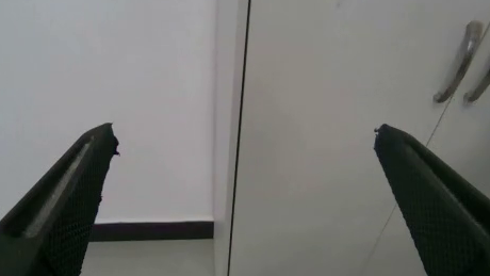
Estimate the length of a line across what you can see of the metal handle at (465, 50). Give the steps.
Physical span ≈ 7.7 cm
Endpoints: (441, 102), (479, 21)
Span in pixels = sqrt((479 - 441)^2 + (102 - 21)^2) = 89 px
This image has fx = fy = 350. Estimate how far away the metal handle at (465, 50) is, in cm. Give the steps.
Distance from the camera = focal length * physical span / span in pixels = 350 * 7.7 / 89 = 30.3 cm
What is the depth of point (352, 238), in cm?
48.1
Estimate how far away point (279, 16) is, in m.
0.272
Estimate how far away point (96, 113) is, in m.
0.596
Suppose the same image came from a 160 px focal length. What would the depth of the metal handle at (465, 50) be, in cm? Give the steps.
Distance from the camera = focal length * physical span / span in pixels = 160 * 7.7 / 89 = 13.8 cm
